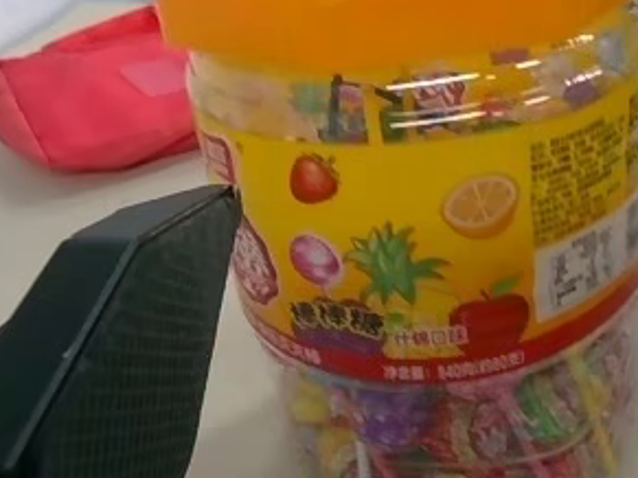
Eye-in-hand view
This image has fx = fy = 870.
Q: What's the camera depth reading for the jar located at column 430, row 189?
A: Around 18.2 cm.
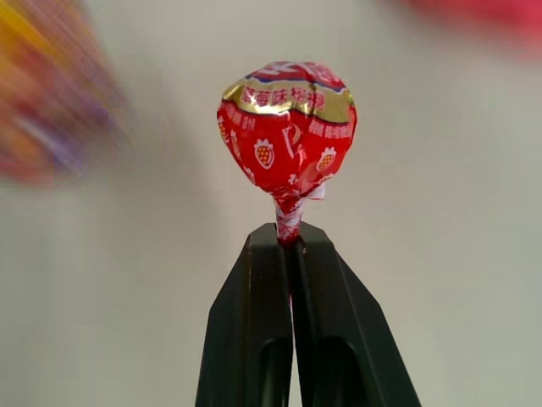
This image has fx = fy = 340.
Q: What's the camera depth reading for the red lollipop located at column 288, row 134?
A: Around 6.8 cm.
